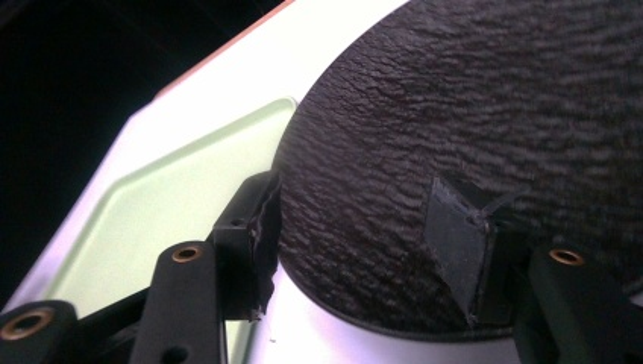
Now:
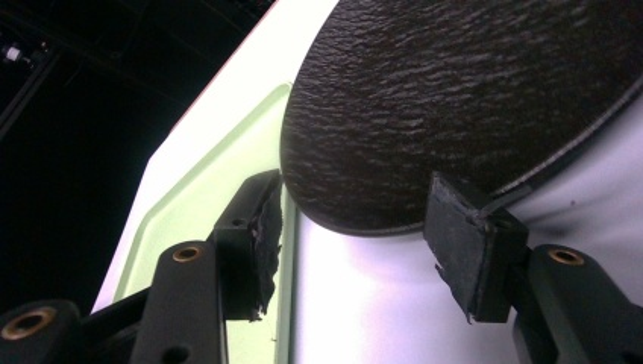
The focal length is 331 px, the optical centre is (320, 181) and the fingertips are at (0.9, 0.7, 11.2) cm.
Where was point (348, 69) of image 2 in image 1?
[356, 110]
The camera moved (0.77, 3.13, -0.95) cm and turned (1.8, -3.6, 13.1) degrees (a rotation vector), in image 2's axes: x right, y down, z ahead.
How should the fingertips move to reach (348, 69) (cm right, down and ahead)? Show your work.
Same point in image 1: (356, 110)
Lens distortion: small
Without the rotation = (356, 110) rotated by (-1.8, 3.6, -13.1) degrees = (361, 112)
Shift in y = 112 − 69 = 43 px
Pixels from centre = 112 − 181 = -69 px
Depth = (focal length × move down − pixels from centre × move ahead) ÷ shift = (331 × 3.13 − (-69) × (-0.95)) ÷ 43 = (1036.03 − 65.55) ÷ 43 = 970.48 ÷ 43 = 22.6 cm
Right of the camera = (x − centre x) × depth ÷ focal length = (348 − 320) × 22.6 ÷ 331 = 1.9 cm
Down from the camera = (y − centre y) × depth ÷ focal length = (69 − 181) × 22.6 ÷ 331 = -7.6 cm
Offset = (right, down, depth) − fingertips = (1.9, -7.6, 22.6) − (0.9, 0.7, 11.2) = (1.0, -8.3, 11.4) cm
Between the fingers? no
